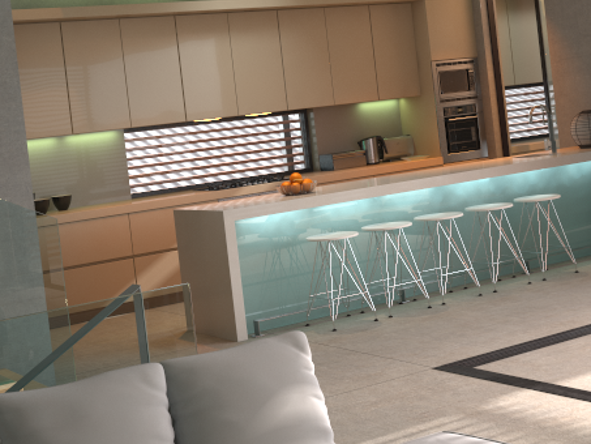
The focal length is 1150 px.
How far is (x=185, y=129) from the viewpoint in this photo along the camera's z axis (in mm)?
10815

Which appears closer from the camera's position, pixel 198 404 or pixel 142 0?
pixel 198 404

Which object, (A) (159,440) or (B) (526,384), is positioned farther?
(B) (526,384)

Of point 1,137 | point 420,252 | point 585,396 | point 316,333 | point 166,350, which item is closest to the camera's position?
point 166,350

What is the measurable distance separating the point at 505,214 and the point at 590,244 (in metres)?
1.31

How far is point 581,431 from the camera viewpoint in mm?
5037

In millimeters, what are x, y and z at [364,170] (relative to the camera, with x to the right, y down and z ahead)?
(657, -492, 10922)

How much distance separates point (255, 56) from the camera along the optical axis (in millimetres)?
10557

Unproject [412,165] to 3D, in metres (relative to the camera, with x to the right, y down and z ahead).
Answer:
(1.15, -0.56, 11.22)

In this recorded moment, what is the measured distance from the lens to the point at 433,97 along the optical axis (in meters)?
11.4

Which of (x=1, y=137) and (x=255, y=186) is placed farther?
(x=255, y=186)

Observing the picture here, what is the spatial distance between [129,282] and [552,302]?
11.8 feet

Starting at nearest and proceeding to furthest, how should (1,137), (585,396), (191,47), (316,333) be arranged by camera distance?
(585,396) → (1,137) → (316,333) → (191,47)

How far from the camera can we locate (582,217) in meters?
9.84

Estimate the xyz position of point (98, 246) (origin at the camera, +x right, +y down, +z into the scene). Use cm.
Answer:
(-161, 19, 960)

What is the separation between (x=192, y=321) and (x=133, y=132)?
678cm

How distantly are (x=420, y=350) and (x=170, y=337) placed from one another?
3325 mm

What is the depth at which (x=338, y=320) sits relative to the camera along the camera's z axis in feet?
27.2

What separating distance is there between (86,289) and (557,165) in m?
4.00

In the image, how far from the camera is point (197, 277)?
837 cm

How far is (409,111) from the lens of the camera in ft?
38.6

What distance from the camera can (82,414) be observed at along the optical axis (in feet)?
10.0

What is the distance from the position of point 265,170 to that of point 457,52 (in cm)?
227
